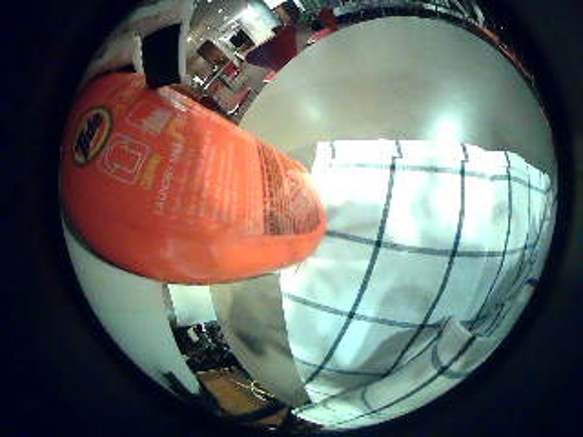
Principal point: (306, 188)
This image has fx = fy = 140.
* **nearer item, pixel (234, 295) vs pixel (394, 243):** pixel (394, 243)
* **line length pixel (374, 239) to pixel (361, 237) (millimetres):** 9
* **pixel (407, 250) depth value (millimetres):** 75
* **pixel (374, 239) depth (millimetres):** 87
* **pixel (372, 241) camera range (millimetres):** 87
